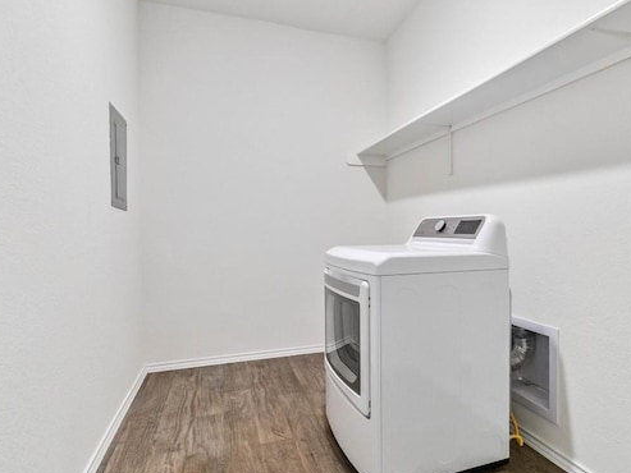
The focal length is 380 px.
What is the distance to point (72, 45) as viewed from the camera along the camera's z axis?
1.47 meters

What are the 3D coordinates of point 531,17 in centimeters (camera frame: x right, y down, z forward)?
(98, -100, 168)

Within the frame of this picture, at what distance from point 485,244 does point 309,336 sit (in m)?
1.90

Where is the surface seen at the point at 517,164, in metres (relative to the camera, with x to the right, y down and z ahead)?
(0.96, -0.34, 1.75)

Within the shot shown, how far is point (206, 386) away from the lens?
2473 mm

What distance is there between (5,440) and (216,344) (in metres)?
1.93

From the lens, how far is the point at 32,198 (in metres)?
1.16

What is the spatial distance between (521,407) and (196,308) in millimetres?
2163

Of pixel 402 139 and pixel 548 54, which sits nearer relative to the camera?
pixel 548 54

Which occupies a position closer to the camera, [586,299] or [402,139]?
[586,299]

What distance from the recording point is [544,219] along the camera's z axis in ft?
5.21

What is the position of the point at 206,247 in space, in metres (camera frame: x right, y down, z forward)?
(-0.78, 0.08, 2.88)

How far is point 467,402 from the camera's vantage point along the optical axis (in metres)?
1.43

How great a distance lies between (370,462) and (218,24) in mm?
2949

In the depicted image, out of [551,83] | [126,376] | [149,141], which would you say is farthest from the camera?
[149,141]

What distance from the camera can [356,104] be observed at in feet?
10.4

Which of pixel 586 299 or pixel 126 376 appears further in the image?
pixel 126 376

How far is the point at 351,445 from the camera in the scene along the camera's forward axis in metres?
1.52

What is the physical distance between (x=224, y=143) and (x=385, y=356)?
2119mm

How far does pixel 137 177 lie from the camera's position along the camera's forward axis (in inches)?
106

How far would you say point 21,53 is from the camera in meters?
1.10

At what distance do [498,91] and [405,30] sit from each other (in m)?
1.53

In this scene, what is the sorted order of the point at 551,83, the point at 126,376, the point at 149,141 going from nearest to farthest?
the point at 551,83 < the point at 126,376 < the point at 149,141
